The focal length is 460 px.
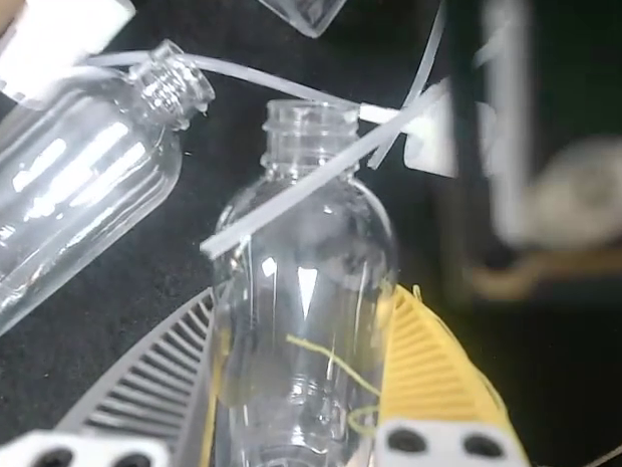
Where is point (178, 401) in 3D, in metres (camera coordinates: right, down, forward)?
(-0.033, 0.041, 0.112)

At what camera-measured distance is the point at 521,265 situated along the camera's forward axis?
153mm

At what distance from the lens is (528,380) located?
162mm

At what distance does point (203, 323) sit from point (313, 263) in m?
0.041

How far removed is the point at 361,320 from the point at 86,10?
11.5 centimetres

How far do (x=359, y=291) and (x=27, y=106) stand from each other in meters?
0.110

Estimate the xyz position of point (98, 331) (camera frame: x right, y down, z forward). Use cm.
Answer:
(-7.9, 3.6, 16.8)

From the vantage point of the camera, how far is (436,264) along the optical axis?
6.09 inches

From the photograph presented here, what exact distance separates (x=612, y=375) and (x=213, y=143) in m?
0.158

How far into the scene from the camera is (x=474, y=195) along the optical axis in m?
0.149

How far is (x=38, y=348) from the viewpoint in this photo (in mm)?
171

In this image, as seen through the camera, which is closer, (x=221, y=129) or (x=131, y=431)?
(x=131, y=431)

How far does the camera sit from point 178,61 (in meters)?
0.125

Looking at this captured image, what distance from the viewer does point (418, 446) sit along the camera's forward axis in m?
0.095

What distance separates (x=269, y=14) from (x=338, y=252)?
0.257 feet

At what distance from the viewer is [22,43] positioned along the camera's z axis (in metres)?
0.127

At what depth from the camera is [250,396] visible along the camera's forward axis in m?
0.125

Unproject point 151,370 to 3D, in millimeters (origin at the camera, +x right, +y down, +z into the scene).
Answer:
(-40, 35, 115)

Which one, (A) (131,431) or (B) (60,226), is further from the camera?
(B) (60,226)

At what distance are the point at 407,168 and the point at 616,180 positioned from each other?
0.065m
